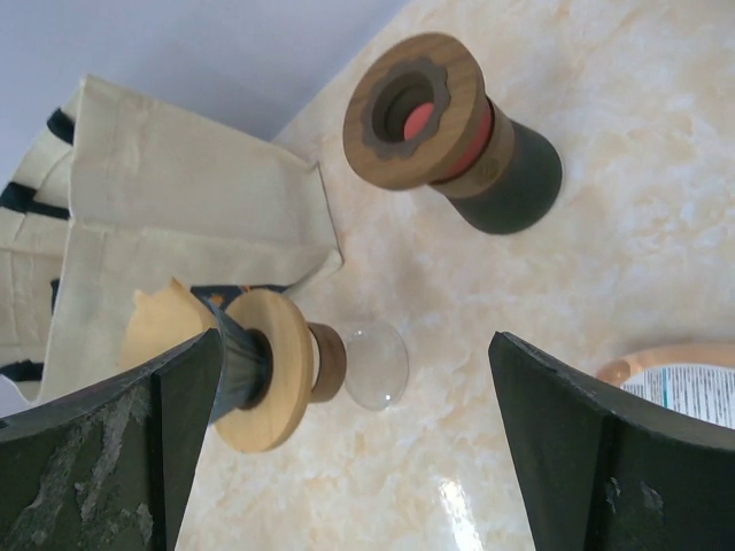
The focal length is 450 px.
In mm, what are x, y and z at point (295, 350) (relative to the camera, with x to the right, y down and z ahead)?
(-48, 48, 304)

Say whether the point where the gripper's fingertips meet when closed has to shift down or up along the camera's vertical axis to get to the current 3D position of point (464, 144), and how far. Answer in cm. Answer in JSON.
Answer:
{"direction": "up", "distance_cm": 9.8}

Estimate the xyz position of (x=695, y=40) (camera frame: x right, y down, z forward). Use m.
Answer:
(0.227, -0.166, 0.309)

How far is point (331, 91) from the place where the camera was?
0.564 metres

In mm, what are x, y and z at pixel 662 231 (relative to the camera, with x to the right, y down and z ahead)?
(199, -33, 301)

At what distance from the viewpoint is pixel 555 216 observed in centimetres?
35.1

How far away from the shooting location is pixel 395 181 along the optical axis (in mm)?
275

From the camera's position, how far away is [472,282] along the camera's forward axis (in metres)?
0.388

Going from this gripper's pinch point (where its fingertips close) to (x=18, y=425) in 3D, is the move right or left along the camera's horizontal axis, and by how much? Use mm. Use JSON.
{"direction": "left", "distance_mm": 54}

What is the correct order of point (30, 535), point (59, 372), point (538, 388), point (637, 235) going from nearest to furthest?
point (30, 535)
point (538, 388)
point (637, 235)
point (59, 372)

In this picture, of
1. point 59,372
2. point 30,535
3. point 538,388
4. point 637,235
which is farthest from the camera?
point 59,372

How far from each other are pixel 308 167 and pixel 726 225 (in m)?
0.404

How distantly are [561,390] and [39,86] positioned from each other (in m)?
0.605

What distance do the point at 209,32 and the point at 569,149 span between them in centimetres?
40.4

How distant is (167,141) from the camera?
40.7cm

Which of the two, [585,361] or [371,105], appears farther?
[585,361]

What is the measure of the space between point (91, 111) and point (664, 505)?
1.406 ft

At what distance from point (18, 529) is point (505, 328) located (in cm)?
33.9

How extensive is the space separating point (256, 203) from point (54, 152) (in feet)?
0.729

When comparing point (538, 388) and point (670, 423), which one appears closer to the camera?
point (670, 423)

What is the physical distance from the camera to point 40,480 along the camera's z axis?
2.56 inches

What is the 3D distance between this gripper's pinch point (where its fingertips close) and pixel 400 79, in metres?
0.203

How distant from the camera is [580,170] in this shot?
0.345 meters

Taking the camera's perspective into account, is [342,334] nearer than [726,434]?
No

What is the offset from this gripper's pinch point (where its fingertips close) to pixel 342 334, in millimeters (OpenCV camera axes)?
(-22, 38, 327)

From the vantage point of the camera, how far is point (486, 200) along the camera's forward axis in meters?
0.324

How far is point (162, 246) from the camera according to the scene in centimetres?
37.2
